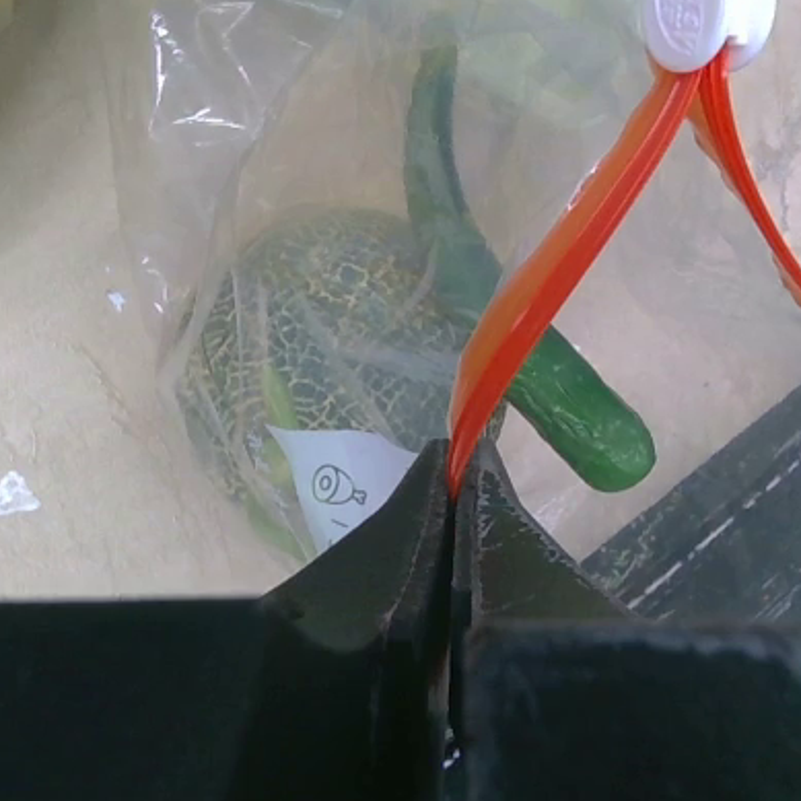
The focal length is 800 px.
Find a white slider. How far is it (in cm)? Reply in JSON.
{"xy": [707, 5], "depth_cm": 9.9}
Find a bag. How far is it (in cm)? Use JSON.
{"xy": [602, 287], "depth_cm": 41.2}
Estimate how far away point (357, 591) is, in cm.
8.1
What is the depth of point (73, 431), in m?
0.32
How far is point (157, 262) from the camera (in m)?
0.33
